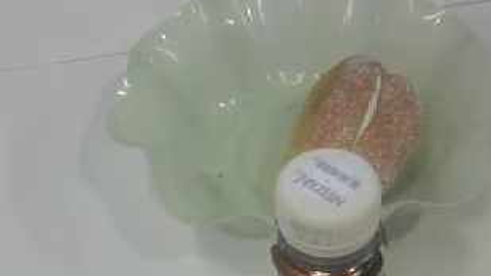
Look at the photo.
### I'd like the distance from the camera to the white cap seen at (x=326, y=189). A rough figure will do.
230 mm

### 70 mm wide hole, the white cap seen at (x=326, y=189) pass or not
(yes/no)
Yes

